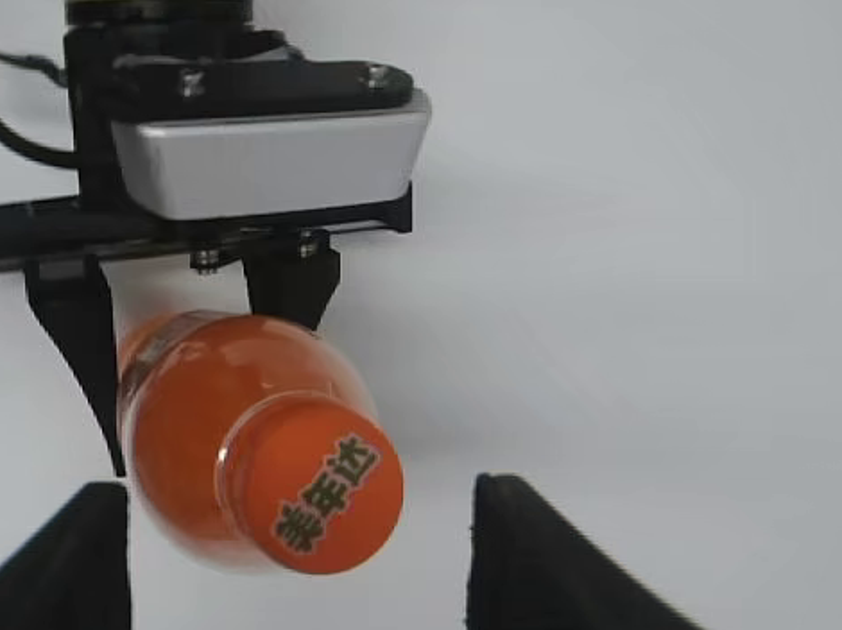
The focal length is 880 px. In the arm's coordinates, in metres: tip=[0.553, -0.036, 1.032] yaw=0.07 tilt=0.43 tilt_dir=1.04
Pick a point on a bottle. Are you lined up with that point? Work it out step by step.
Bottle: pixel (262, 459)
Spot straight below the gripper: (260, 501)
Offset right in the picture ≈ 0.000 m
Offset up in the picture ≈ 0.007 m
Picture right, in the arm's axes = (cos(yaw), sin(yaw)) = (cos(0.07), sin(0.07)) = (0.998, 0.070)
Picture up, in the arm's axes = (-sin(yaw), cos(yaw)) = (-0.070, 0.998)
Move = offset right × picture right + offset up × picture up = 0.000 × (0.998, 0.070) + 0.007 × (-0.070, 0.998) = (0.000, 0.007) m
Goal = tip + move = (0.553, -0.036) + (0.000, 0.007) = (0.553, -0.029) m
Length of the move = √(0.000² + 0.007²) = 0.007 m
Lined up (within 0.02 m)? 0.007 < 0.02, so yes
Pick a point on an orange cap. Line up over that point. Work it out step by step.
Orange cap: pixel (314, 476)
Spot straight below the gripper: (260, 501)
Offset right in the picture ≈ 0.009 m
Offset up in the picture ≈ 0.003 m
Picture right, in the arm's axes = (cos(yaw), sin(yaw)) = (cos(0.07), sin(0.07)) = (0.998, 0.070)
Picture up, in the arm's axes = (-sin(yaw), cos(yaw)) = (-0.070, 0.998)
Move = offset right × picture right + offset up × picture up = 0.009 × (0.998, 0.070) + 0.003 × (-0.070, 0.998) = (0.009, 0.004) m
Goal = tip + move = (0.553, -0.036) + (0.009, 0.004) = (0.562, -0.032) m
Length of the move = √(0.009² + 0.004²) = 0.010 m
Lined up before moving (within 0.02 m)? 0.010 < 0.02, so yes
